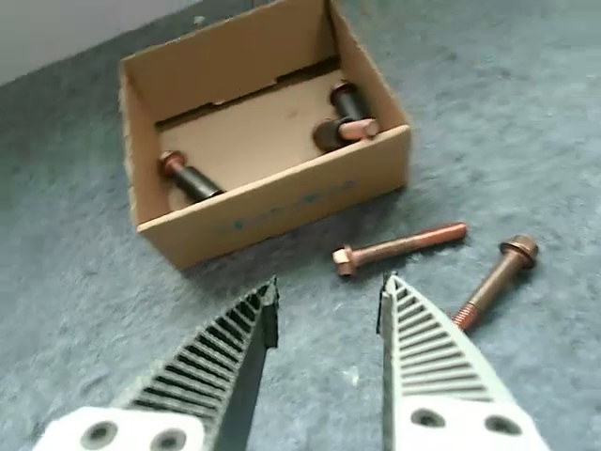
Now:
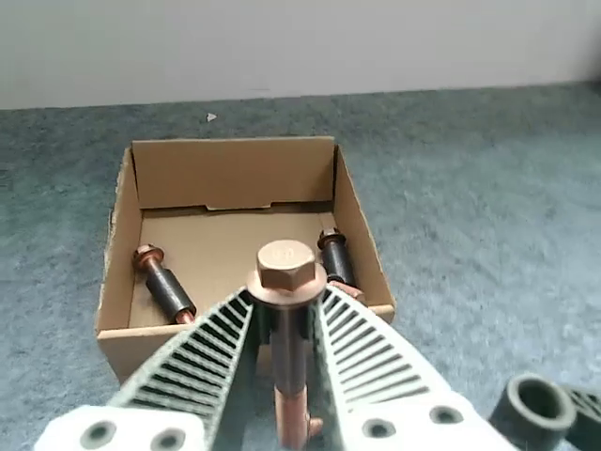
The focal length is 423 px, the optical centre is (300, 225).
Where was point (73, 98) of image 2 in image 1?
[65, 48]
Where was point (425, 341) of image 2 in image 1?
[457, 158]
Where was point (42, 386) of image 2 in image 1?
[117, 292]
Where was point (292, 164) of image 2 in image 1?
[280, 29]
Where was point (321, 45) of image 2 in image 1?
out of view
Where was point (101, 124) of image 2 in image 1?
[98, 64]
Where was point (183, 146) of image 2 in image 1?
[167, 46]
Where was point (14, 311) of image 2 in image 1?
[76, 242]
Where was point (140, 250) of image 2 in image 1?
[161, 158]
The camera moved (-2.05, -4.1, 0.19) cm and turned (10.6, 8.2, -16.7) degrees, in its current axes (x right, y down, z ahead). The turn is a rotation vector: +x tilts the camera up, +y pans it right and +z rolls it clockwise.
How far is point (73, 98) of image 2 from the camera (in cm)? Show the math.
Match in image 1: (65, 48)
Lens distortion: small
Without the rotation = (65, 48) rotated by (-10.6, -8.2, 16.7) degrees = (54, 55)
Parallax in y = 55 − 98 = -43 px
Pixels from centre = 55 − 225 = -170 px
Depth = (focal length × move down − pixels from centre × move ahead) ÷ parallax = (423 × (-4.1) − (-170) × 0.19) ÷ (-43) = (-1734.3 − (-32.3)) ÷ (-43) = -1702 ÷ (-43) = 39.6 cm
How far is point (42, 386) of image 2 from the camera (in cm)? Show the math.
Match in image 1: (117, 292)
Lens distortion: small
Without the rotation = (117, 292) rotated by (-10.6, -8.2, 16.7) degrees = (6, 311)
Parallax in y = 311 − 386 = -75 px
Pixels from centre = 311 − 225 = 86 px
Depth = (focal length × move down − pixels from centre × move ahead) ÷ parallax = (423 × (-4.1) − 86 × 0.19) ÷ (-75) = (-1734.3 − 16.34) ÷ (-75) = -1750.64 ÷ (-75) = 23.3 cm
